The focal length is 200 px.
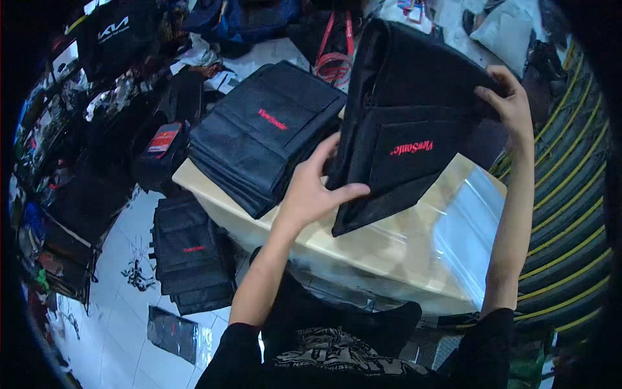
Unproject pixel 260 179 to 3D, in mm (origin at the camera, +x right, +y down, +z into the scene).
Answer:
(-114, -41, 400)

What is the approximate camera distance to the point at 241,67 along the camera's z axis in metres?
1.218

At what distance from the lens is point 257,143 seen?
0.414 meters

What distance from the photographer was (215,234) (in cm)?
69.3

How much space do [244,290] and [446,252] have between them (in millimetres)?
464

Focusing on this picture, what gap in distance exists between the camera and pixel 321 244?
16.30 inches

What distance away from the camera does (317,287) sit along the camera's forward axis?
1029mm

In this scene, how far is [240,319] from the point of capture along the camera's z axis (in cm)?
27.3

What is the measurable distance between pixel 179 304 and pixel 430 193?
966 mm

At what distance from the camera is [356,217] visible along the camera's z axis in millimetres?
333

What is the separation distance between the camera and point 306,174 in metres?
0.255

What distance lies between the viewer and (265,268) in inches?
10.84

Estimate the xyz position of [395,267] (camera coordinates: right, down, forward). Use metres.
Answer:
(0.178, 0.151, 0.403)

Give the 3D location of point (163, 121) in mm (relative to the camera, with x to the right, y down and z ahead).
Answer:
(-1105, -569, 1055)

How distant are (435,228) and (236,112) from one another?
1.922ft
